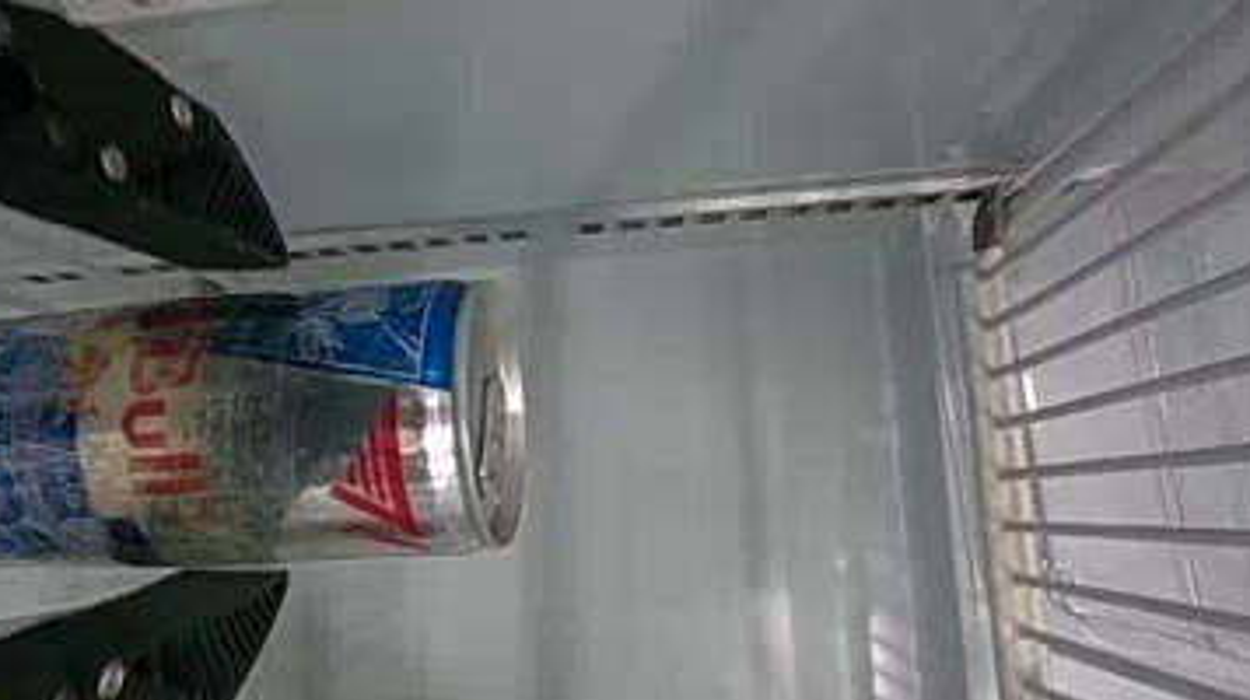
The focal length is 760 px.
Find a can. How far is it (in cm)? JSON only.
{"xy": [246, 428], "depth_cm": 12.8}
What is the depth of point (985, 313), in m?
0.25
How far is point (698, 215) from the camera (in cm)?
26.4
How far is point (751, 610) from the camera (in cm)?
27.9
